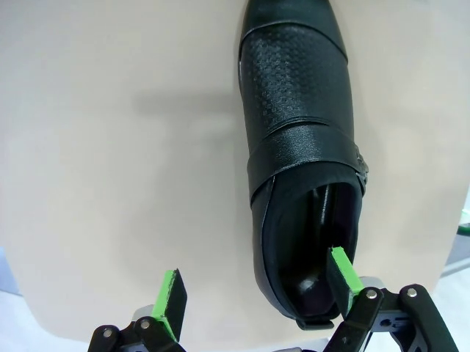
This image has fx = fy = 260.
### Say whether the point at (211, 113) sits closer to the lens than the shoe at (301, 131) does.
nope

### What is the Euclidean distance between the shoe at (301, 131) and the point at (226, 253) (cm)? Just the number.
14.9

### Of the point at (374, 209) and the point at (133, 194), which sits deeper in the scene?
point at (374, 209)

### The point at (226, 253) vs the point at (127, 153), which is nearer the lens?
point at (127, 153)

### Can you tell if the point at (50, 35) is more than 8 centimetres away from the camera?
yep

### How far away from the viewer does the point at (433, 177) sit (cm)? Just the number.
25.0

